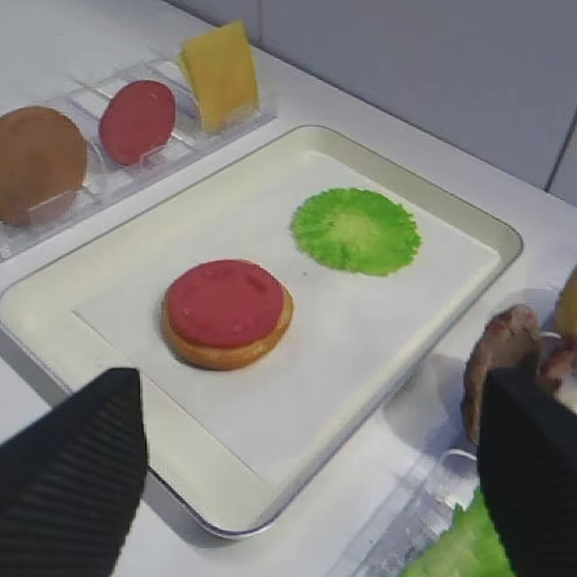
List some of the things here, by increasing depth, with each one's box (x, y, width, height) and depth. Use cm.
brown bun: [161, 287, 133, 83], 44.1 cm
green lettuce: [292, 188, 129, 88], 57.1 cm
yellow cheese slice: [179, 21, 80, 112], 64.5 cm

